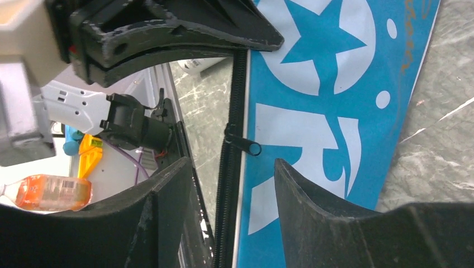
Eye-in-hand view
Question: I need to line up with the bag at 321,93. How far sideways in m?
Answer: 0.067 metres right

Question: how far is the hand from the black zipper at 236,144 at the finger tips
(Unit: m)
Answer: 0.013 metres

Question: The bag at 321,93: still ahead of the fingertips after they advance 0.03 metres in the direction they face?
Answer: yes

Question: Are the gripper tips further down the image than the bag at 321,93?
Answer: yes

